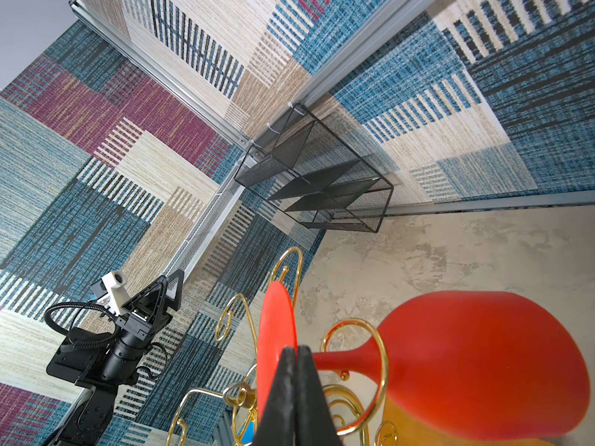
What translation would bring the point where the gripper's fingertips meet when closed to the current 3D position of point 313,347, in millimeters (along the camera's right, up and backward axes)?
(43, -256, -569)

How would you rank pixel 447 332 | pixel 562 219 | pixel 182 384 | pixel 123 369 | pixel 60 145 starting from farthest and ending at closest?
1. pixel 182 384
2. pixel 60 145
3. pixel 123 369
4. pixel 562 219
5. pixel 447 332

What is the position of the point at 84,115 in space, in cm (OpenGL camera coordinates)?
(-57.9, 27.5, -67.5)

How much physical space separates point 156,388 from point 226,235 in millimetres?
471

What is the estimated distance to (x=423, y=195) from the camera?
0.620m

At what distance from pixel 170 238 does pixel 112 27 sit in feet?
1.862

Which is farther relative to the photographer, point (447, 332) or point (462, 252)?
point (462, 252)

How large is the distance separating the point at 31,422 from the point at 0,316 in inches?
10.22

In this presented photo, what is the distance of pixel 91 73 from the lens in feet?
2.245

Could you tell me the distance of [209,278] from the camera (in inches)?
32.35

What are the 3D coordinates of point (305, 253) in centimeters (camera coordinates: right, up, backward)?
(3.2, -11.0, -98.1)

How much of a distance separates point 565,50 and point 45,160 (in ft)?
3.325

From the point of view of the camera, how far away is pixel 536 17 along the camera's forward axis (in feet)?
0.896

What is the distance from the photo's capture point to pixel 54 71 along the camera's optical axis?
0.648m

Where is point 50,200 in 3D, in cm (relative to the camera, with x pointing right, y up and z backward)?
(-63.7, 5.5, -64.3)

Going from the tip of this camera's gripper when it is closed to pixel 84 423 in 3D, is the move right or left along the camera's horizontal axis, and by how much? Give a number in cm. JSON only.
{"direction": "left", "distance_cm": 34.6}

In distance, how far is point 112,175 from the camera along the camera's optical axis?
0.704 m

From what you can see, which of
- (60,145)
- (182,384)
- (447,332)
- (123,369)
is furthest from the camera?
(182,384)

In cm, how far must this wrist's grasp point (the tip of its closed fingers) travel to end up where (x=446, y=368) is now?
8.4

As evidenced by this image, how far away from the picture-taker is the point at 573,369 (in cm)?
13.8

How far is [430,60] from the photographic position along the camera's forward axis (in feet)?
1.188

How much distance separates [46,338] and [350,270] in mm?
806

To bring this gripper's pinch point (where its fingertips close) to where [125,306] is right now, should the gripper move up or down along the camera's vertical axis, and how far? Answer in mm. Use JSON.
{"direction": "down", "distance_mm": 93}

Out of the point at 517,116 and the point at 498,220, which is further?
the point at 498,220

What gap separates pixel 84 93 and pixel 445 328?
3.069ft

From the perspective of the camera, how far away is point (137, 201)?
731 millimetres

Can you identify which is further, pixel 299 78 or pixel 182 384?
pixel 182 384
